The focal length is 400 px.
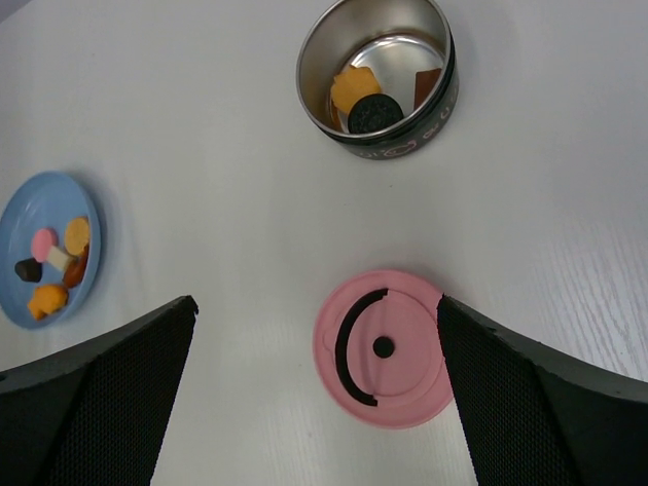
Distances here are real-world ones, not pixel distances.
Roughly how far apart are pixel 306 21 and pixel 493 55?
0.19 meters

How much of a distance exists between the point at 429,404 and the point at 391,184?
0.578 ft

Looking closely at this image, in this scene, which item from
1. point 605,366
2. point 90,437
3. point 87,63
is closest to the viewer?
point 90,437

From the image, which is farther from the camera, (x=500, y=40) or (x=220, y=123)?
(x=220, y=123)

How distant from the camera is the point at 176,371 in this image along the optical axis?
130 mm

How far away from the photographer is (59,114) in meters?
0.55

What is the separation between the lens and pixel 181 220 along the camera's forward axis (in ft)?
1.43

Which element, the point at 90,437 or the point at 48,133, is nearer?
the point at 90,437

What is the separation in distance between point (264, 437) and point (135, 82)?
0.44 metres

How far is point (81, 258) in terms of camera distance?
47.6 cm

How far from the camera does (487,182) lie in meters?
0.31

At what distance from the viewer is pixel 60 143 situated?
0.54 meters

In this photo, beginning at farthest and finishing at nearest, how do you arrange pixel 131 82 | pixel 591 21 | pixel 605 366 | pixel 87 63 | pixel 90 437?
pixel 87 63, pixel 131 82, pixel 591 21, pixel 605 366, pixel 90 437

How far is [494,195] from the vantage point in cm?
30.7

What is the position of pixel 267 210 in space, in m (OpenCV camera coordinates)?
(-0.054, -0.032, 0.390)

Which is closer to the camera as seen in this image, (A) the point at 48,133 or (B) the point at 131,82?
(B) the point at 131,82

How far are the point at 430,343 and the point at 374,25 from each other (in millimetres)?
259

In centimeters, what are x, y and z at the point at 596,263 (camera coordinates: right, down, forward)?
(18.7, 1.4, 27.5)

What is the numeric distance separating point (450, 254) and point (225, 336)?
0.23m

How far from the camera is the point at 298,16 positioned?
0.40 metres

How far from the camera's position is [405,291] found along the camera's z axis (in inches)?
12.30

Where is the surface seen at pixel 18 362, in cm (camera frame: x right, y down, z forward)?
(-40.6, 15.8, 52.6)

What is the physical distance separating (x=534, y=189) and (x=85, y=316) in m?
0.50
